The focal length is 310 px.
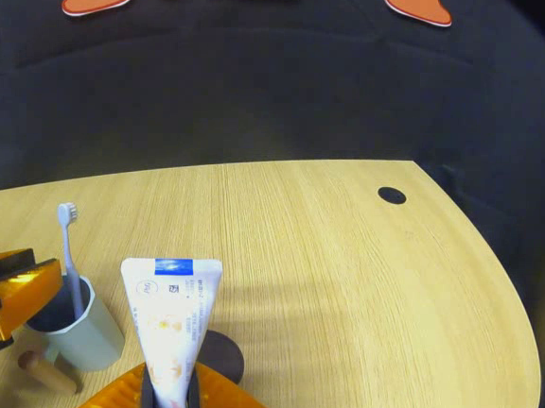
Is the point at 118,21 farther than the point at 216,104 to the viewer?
No

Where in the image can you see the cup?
[85,333]

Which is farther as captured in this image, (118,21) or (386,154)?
(386,154)

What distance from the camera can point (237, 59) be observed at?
1.444ft

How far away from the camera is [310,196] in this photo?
52.7 cm

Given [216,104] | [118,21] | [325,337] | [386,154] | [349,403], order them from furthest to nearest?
[386,154]
[216,104]
[118,21]
[325,337]
[349,403]

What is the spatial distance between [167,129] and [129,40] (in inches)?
8.08

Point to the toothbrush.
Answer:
(70, 255)

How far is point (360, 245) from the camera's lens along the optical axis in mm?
427

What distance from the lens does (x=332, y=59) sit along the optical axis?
0.454m

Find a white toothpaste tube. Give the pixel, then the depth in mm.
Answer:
(170,320), 106 mm

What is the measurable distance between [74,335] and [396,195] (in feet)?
1.823

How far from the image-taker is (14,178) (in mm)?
524

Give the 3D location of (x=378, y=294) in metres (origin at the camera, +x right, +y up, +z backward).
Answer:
(0.141, -0.118, -0.351)

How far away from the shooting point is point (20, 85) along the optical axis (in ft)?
1.252

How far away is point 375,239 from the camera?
1.439ft

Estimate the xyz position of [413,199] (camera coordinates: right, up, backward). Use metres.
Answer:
(0.273, 0.017, -0.536)

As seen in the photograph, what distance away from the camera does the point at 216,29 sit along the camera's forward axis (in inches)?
15.66

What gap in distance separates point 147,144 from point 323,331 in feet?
1.555

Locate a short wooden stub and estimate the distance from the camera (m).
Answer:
[45,371], 0.151 m

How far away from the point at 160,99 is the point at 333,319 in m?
0.462
